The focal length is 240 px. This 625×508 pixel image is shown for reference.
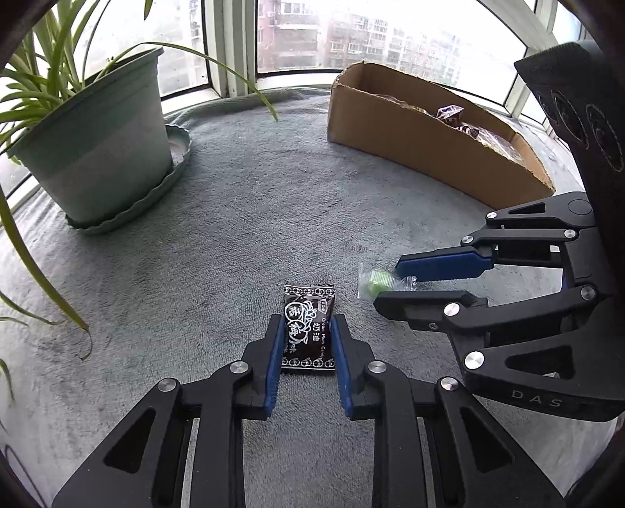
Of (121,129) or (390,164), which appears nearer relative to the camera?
(121,129)

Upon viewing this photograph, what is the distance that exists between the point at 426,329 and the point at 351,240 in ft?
0.258

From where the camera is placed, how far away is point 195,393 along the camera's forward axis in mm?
64

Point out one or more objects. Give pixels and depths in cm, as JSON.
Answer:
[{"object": "dark candy", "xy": [308, 326], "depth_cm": 11.7}]

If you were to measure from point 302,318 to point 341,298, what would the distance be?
0.028 metres

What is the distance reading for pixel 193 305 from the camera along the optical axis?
12.6 cm

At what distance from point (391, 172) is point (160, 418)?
9.09 inches

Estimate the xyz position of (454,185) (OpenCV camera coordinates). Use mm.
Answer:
(145, -74, 198)

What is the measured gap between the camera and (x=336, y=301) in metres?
0.134

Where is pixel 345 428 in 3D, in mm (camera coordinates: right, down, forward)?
(19, 85, 99)

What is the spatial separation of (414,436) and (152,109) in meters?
0.225

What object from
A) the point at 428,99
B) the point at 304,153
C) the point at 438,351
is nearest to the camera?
the point at 438,351

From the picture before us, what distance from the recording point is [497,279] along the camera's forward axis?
0.494 ft

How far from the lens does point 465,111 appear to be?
0.242 meters

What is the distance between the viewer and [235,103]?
0.245 meters

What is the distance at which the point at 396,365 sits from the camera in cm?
11.7

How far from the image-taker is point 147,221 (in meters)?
0.155

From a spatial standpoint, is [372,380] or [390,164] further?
[390,164]
